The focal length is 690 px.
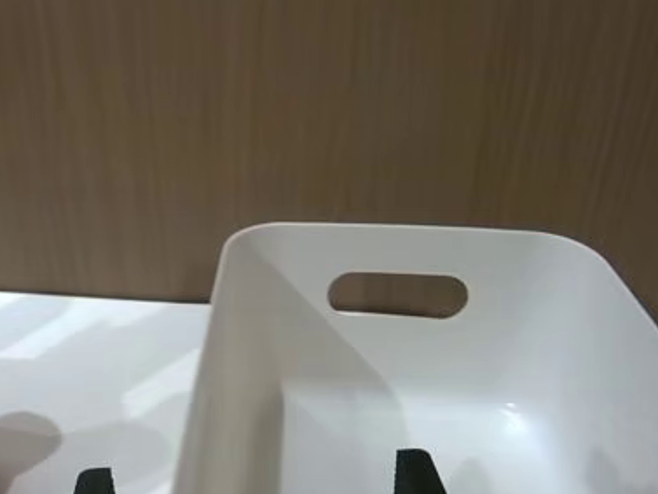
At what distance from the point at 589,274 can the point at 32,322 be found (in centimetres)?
36.8

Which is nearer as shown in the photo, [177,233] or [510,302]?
[510,302]

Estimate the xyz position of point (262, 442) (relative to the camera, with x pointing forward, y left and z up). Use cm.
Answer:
(38.5, 3.8, -11.1)

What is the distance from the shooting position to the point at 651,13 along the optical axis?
0.41 m

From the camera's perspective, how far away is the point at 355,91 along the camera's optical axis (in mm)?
430

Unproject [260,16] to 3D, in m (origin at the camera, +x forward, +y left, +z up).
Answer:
(0.409, 0.041, 0.137)

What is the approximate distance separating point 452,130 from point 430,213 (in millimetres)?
59

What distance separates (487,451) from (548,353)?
6.4 cm

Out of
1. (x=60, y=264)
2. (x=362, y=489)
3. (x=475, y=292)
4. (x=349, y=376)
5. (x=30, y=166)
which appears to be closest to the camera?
(x=362, y=489)

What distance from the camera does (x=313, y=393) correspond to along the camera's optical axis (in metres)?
0.42

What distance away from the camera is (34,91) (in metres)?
0.43

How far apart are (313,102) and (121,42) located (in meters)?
0.12

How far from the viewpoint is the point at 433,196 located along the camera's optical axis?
46.5cm

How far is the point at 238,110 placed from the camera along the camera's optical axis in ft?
1.44

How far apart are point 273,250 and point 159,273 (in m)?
0.16

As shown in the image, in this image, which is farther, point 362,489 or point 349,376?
point 349,376

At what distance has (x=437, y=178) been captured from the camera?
0.46 meters

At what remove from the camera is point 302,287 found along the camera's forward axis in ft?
1.28

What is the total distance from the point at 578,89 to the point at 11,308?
16.35 inches

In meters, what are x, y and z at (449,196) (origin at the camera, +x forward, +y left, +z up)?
(0.465, -0.077, 0.033)

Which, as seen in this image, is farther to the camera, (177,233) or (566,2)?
(177,233)

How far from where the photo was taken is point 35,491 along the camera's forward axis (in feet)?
1.14

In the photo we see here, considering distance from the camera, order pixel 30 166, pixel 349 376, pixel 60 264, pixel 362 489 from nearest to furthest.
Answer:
pixel 362 489, pixel 349 376, pixel 30 166, pixel 60 264
